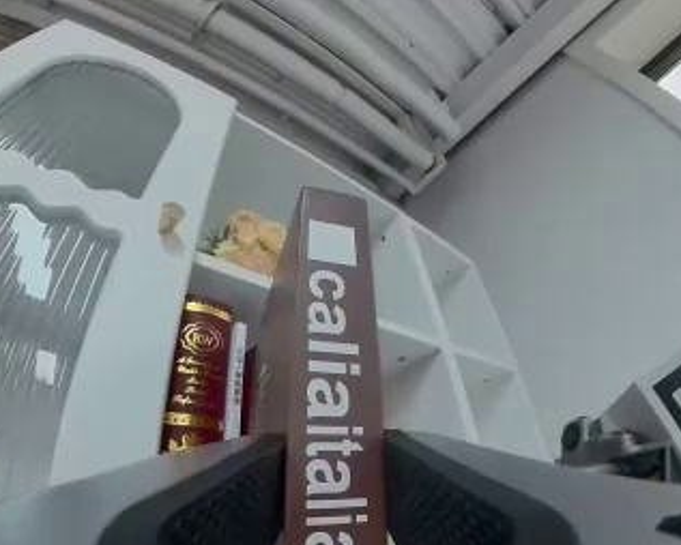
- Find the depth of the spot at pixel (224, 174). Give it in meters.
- ~0.548 m
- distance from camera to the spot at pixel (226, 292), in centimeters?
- ~31.3 cm
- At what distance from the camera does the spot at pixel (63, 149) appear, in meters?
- ~0.229 m
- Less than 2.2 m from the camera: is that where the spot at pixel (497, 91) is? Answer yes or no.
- yes
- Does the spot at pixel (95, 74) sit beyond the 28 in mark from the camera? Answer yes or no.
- no
